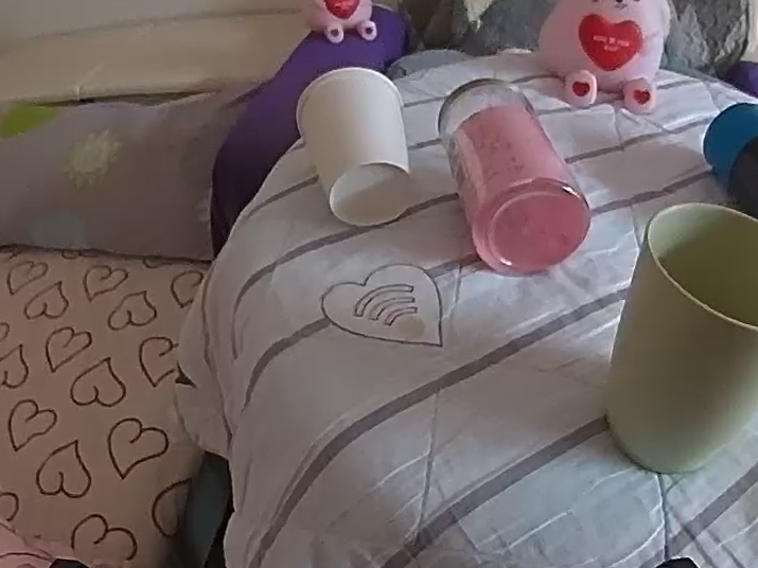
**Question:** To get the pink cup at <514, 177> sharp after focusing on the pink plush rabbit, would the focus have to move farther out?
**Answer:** no

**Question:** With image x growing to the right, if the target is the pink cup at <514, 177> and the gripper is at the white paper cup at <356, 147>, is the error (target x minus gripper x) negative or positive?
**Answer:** positive

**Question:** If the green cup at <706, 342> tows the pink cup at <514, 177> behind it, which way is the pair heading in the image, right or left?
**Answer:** right

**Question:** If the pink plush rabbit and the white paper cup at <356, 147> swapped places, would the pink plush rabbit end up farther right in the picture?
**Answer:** no

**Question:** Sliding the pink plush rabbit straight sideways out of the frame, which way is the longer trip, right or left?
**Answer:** left

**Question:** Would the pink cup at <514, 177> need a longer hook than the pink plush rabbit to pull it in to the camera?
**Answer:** no

